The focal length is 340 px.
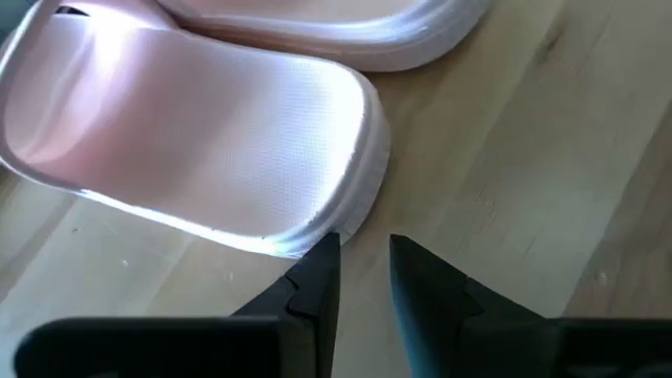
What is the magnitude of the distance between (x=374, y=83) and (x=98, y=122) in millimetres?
127

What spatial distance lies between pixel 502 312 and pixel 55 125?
0.201 meters

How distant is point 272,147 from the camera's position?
125 millimetres

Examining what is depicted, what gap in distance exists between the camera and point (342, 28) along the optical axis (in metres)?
0.132

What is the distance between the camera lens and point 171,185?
13.5 cm

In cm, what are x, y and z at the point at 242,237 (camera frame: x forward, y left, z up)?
(11.8, 3.4, -1.6)

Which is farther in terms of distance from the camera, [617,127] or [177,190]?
[177,190]

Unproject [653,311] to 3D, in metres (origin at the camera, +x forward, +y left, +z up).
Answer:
(0.092, -0.086, -0.033)

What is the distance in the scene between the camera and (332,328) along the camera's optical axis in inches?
3.12

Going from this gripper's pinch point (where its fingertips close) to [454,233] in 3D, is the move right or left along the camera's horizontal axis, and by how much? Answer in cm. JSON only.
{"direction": "right", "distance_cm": 3.0}

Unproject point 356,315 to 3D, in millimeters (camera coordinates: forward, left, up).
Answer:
(118, -6, -43)

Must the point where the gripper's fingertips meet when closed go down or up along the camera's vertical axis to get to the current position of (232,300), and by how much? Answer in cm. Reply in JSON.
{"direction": "down", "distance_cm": 2.5}

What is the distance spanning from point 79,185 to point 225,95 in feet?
0.251

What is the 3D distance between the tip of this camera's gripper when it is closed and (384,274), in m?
0.016

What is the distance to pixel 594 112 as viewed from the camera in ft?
0.375

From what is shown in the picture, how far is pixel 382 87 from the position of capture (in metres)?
0.146

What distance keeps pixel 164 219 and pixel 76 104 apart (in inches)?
3.27

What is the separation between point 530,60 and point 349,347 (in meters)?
0.125

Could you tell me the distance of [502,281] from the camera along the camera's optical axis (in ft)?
0.351

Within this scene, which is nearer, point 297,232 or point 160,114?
point 297,232

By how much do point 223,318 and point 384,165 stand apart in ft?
0.322

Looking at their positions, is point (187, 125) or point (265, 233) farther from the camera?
point (187, 125)

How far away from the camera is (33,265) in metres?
0.185

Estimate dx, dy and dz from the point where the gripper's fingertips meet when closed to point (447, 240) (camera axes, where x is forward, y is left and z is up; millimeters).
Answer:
(7, -27, 2)

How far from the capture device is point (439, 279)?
7.4 centimetres
